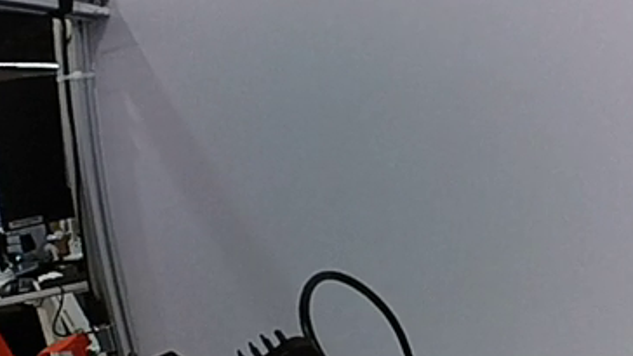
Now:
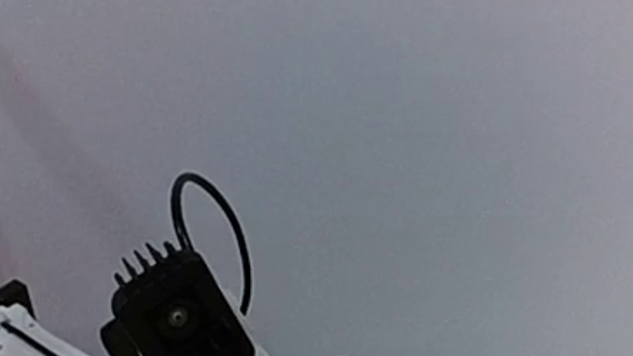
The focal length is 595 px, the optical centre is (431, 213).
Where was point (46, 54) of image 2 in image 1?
[224, 130]
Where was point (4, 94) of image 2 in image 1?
[177, 162]
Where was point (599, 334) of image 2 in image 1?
out of view
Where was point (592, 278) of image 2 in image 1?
out of view
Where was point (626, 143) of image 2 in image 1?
out of view
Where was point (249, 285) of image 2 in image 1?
out of view
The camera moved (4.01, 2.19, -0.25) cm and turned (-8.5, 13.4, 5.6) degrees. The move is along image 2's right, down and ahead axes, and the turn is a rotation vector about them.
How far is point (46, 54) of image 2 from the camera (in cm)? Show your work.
In image 1: (224, 130)
Lens distortion: too large to triangulate
Depth by eye: about 48.1 cm
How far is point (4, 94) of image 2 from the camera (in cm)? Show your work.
In image 1: (177, 162)
Lens distortion: too large to triangulate
Depth by eye: about 48.7 cm
